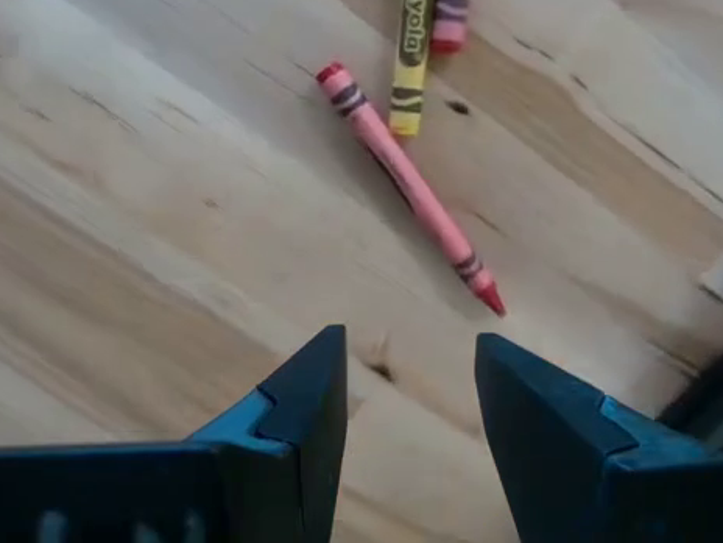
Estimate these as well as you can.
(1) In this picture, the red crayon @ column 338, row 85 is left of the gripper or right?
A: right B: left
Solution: B
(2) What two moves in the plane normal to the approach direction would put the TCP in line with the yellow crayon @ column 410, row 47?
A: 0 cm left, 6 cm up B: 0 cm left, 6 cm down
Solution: A
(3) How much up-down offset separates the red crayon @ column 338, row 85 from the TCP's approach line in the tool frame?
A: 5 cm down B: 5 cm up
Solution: B
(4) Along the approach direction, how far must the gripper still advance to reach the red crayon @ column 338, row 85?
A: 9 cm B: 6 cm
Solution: B
